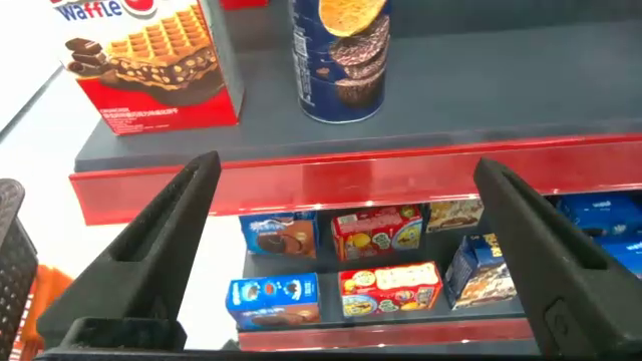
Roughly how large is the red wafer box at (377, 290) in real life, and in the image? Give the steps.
Actual span ≈ 14.4 cm
Edge pixels: (341, 294), (441, 284)
Apparent span = sqrt((441 - 341)^2 + (294 - 284)^2) = 100 px
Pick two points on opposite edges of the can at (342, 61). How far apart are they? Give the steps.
Actual span ≈ 5.9 cm
Edge pixels: (294, 61), (386, 61)
Apparent span = 386 - 294 = 92 px
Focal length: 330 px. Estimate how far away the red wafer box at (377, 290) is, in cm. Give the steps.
Depth = focal length * actual span / apparent span = 330 * 14.4 / 100 = 47.5 cm
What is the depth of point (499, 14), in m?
0.315
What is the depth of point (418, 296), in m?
0.482
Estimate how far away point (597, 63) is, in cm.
25.3
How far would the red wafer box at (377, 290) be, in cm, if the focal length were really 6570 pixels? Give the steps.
Depth = focal length * actual span / apparent span = 6570 * 14.4 / 100 = 946.1 cm
